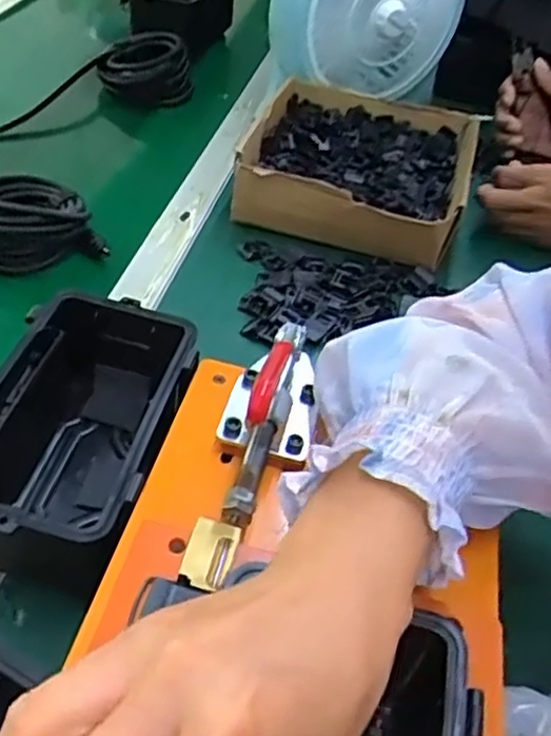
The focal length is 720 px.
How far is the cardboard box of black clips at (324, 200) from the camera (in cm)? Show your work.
Edges: (236, 149), (468, 195)
Real size ≈ 23.8 cm
Size in the image = √((468 − 236)² + (195 − 149)²) = 237 px
Distance from the camera = focal length × real size ÷ size in the image = 720 × 23.8 ÷ 237 = 72.3 cm
